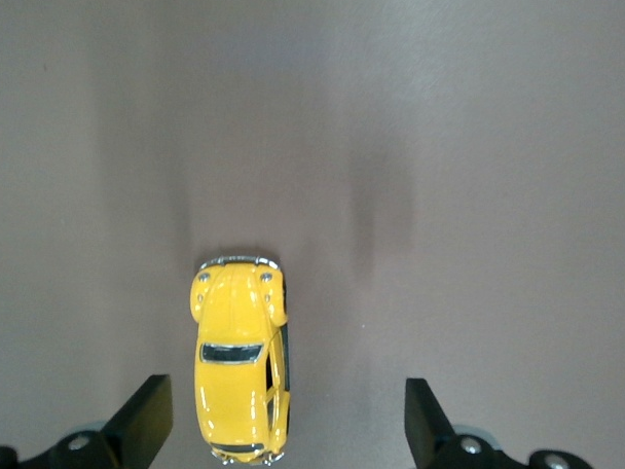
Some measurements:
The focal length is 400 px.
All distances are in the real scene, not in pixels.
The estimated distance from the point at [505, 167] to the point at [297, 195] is 4 inches.
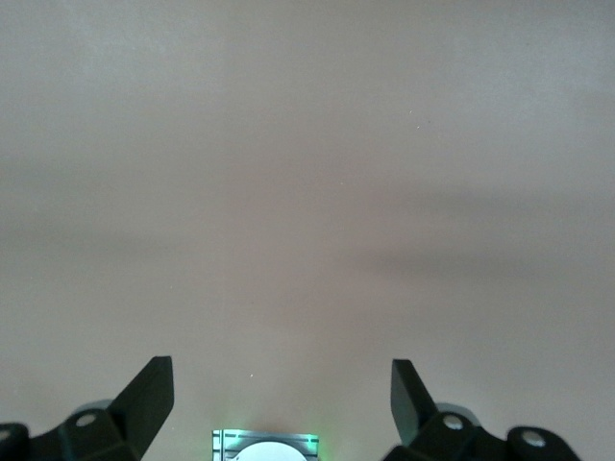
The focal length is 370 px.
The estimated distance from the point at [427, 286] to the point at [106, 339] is 21 inches.
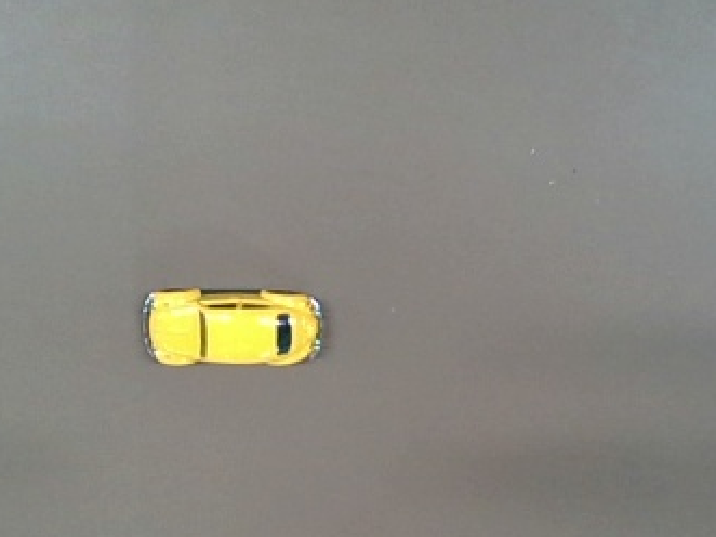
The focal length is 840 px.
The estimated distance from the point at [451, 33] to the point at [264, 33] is 4 inches.
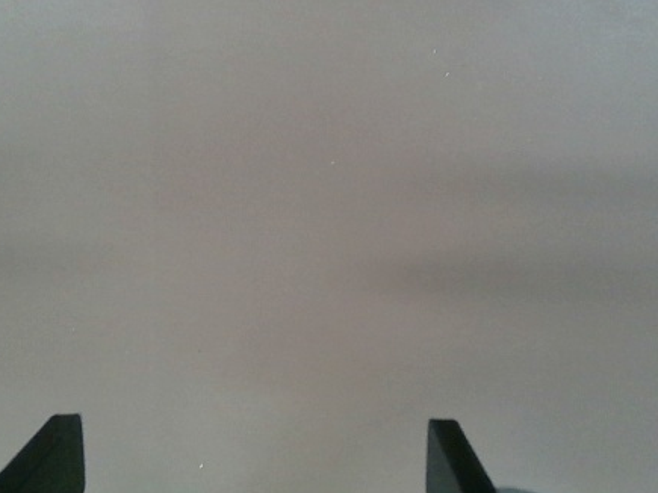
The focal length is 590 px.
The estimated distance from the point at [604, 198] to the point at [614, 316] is 5 inches.
